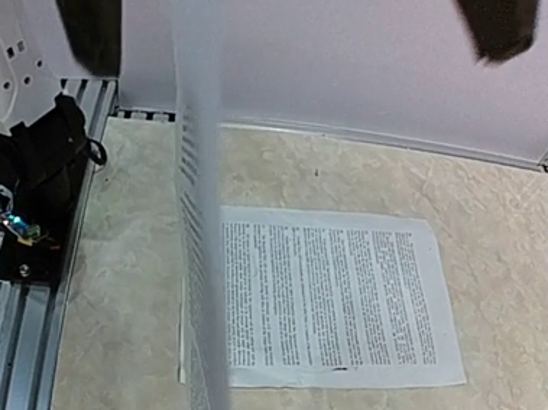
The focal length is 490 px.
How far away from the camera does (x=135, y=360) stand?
16.49 inches

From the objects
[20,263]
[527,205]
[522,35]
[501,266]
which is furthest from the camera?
[527,205]

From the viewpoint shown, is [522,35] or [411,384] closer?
[522,35]

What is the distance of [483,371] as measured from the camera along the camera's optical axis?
0.481m

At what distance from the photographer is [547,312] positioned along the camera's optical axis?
547mm

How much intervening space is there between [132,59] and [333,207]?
1.051 feet

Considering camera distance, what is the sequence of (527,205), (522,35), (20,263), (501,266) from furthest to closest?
(527,205), (501,266), (20,263), (522,35)

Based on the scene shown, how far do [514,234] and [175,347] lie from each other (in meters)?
0.462

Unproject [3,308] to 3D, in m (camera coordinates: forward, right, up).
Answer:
(0.417, -0.259, -0.097)

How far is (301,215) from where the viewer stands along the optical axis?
55.6cm

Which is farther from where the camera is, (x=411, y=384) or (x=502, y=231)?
(x=502, y=231)

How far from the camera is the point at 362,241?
552 millimetres

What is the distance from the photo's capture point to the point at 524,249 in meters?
0.602

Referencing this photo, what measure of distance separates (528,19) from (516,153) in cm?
79.6

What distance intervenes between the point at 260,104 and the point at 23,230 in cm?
37.7

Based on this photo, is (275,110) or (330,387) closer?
(330,387)

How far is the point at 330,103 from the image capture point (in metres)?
0.687

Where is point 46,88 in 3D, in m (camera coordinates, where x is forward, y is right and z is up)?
(0.370, -0.184, 0.099)

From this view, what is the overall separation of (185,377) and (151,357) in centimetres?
3.8

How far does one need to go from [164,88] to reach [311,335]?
0.388 m

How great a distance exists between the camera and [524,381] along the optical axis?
0.482 metres

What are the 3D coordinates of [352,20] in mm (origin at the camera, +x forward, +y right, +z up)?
(581, 99, 228)

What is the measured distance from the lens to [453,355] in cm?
48.5
